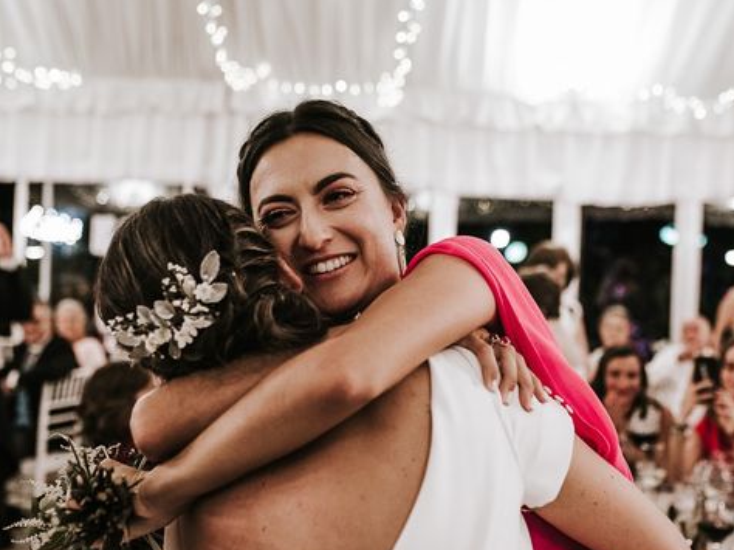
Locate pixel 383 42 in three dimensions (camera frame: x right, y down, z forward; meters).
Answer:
(0.11, -1.49, 5.67)

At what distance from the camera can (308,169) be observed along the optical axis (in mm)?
1273

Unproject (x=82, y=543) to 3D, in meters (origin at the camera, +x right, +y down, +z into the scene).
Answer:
(-0.34, 0.32, 1.06)

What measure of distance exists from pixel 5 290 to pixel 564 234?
3837mm

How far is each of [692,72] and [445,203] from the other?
75.1 inches

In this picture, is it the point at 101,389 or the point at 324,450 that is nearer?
the point at 324,450

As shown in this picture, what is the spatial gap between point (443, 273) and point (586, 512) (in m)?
0.34

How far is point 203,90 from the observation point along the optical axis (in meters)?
6.05

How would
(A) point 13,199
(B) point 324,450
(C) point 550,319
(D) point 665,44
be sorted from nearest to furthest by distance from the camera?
(B) point 324,450 → (C) point 550,319 → (D) point 665,44 → (A) point 13,199

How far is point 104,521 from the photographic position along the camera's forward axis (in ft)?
3.43

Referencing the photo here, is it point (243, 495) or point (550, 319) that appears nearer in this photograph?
point (243, 495)

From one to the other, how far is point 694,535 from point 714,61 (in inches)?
165

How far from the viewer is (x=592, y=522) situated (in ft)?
3.50

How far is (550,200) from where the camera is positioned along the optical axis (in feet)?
21.2

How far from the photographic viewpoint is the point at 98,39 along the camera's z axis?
5.85 m

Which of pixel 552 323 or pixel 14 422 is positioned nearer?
pixel 552 323

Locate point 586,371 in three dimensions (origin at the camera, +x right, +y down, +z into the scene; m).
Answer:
(1.23, 0.54, 4.88)

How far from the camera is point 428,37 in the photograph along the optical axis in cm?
564

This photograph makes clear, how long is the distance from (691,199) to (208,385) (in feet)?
18.7

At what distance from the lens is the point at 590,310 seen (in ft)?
21.9

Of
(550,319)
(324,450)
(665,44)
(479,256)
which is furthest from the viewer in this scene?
(665,44)

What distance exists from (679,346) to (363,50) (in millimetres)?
2894

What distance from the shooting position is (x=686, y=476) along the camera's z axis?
11.4 feet
